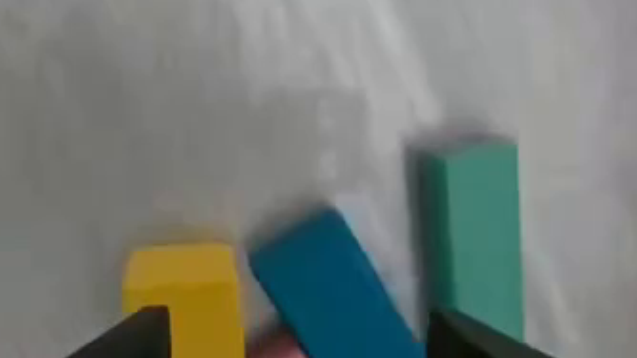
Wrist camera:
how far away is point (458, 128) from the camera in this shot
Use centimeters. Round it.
approx. 19 centimeters
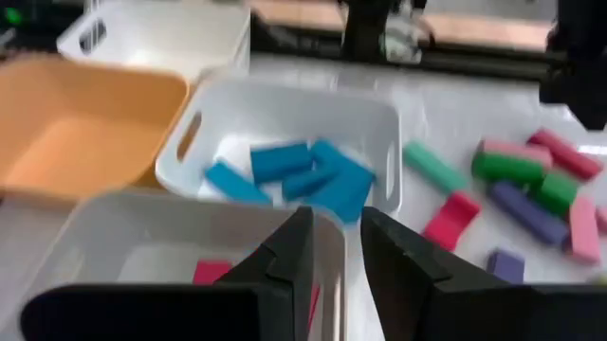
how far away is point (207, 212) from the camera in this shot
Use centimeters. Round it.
approx. 24 centimeters
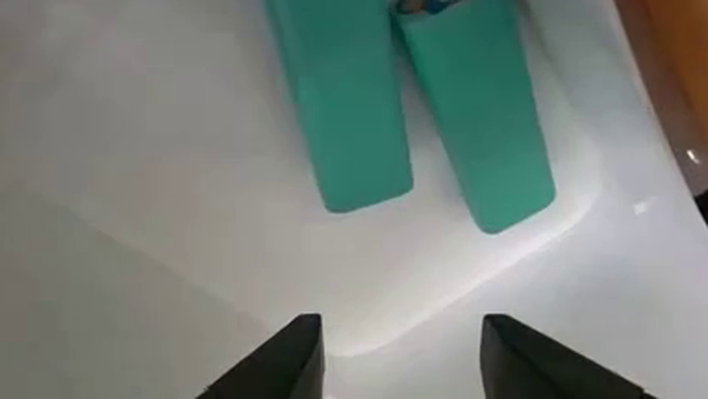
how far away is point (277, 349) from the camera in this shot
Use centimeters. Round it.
approx. 9 centimeters
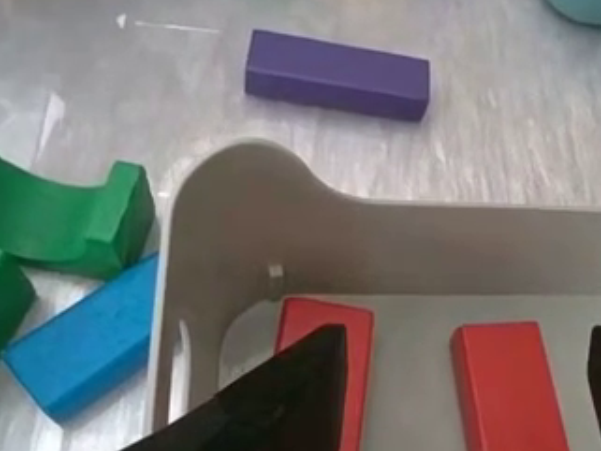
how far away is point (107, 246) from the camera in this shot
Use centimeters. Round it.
approx. 19 centimeters
